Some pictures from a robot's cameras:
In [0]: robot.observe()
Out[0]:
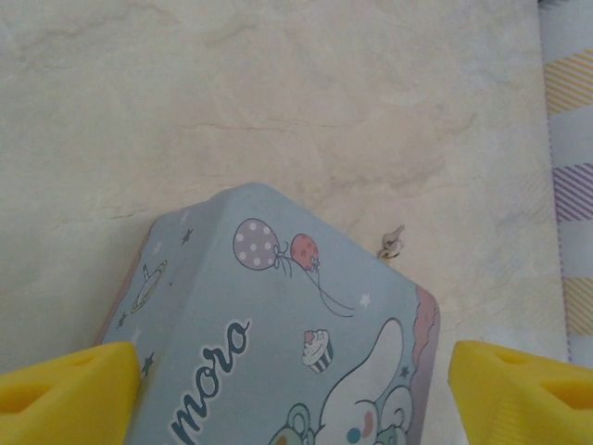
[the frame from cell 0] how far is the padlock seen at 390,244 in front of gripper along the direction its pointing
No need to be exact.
17 cm
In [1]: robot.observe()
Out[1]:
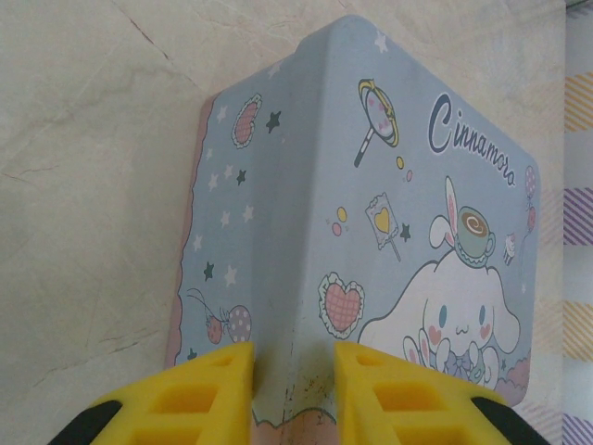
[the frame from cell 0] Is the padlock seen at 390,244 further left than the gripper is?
Nope
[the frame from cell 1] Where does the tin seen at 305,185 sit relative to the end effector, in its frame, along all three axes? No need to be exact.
0 cm to the right, 4 cm up, 2 cm forward
